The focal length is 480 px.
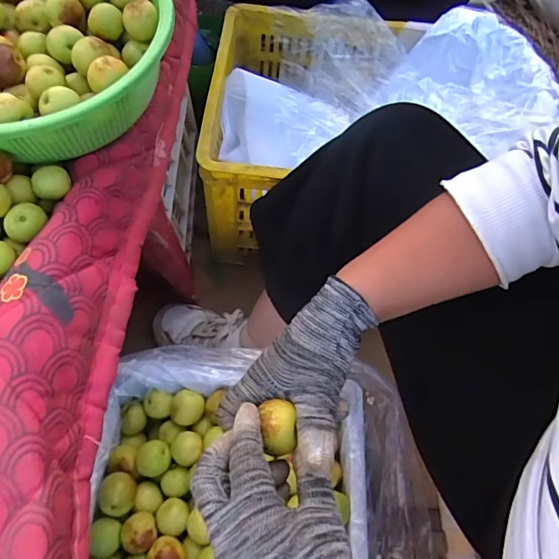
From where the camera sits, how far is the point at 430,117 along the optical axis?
48.0 cm

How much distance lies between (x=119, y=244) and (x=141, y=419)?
213mm

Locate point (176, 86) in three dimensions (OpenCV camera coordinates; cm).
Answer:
(-13.2, -24.8, 58.5)

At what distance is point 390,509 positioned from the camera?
58.8cm

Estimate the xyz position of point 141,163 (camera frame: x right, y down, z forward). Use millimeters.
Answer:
(-146, -125, 496)

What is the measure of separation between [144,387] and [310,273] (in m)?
0.219

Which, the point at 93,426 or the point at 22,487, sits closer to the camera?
the point at 22,487

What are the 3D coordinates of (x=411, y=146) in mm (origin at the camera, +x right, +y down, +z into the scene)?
(133, -135, 470)

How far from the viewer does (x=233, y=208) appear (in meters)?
0.731

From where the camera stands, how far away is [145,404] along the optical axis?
545 millimetres

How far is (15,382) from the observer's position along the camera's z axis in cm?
34.5

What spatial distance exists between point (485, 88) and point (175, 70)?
20.88 inches

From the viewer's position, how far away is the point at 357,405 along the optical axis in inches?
21.24

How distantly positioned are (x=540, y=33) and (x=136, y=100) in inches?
49.13

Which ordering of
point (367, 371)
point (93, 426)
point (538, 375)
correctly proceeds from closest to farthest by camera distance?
point (93, 426), point (538, 375), point (367, 371)

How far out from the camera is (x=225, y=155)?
75.1 centimetres

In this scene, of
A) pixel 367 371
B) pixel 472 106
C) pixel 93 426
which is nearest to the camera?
pixel 93 426

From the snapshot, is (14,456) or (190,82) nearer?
(14,456)

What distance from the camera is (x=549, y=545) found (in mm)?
290

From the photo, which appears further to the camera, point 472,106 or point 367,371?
point 472,106

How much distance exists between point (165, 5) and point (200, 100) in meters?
0.346

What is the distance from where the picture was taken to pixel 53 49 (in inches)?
17.09

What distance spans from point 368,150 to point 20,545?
41.5 cm
